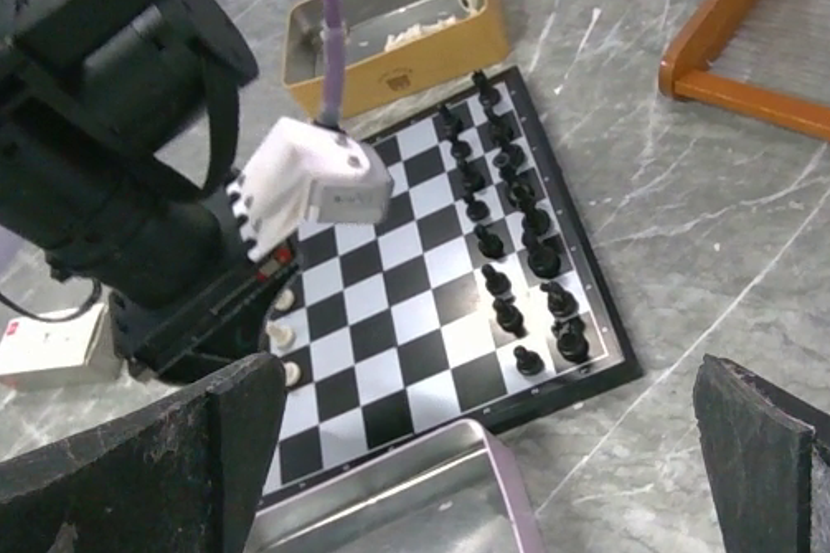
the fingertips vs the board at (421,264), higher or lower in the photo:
lower
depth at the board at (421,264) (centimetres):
50
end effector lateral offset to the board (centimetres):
6 to the left
